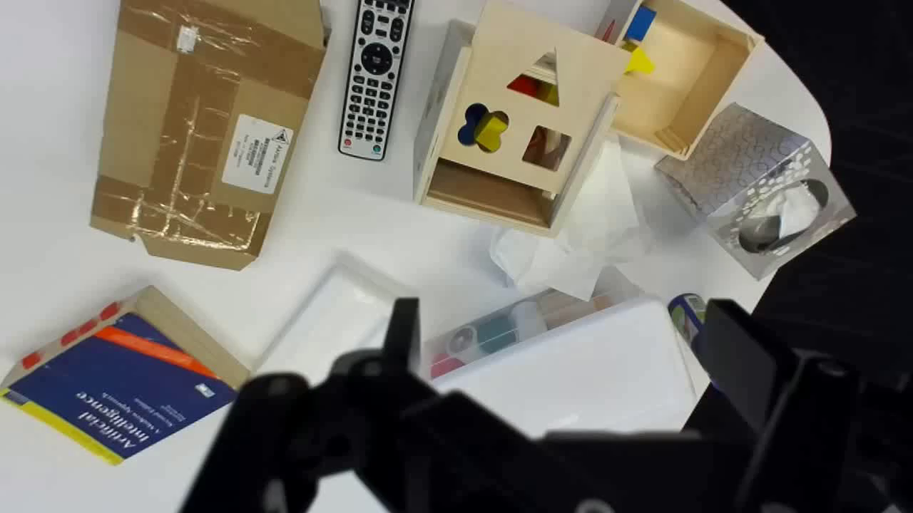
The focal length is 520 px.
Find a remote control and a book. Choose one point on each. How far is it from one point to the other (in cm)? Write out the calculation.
Remote control: pixel (359, 125), depth ≈ 55.3 cm
Book: pixel (134, 375), depth ≈ 66.9 cm
Difference in the image plane ≈ 42.5 cm
Depth difference = 66.9 - 55.3 = 11.6 cm
Total distance = √(difference in the image plane² + depth difference²) = √(42.5² + 11.6²) = 44.1 cm
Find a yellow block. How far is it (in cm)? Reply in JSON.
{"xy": [642, 65], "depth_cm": 53.5}
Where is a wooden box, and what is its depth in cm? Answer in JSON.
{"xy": [559, 122], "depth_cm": 44.3}
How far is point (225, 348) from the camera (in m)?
0.71
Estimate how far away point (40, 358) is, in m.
0.65
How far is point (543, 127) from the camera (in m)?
0.44
